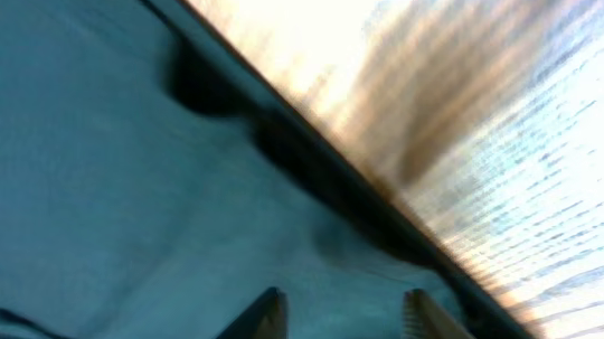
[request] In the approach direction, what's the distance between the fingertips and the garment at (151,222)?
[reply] 6.9 cm
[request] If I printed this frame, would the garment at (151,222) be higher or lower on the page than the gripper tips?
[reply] higher
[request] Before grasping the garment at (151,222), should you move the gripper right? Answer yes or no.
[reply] no
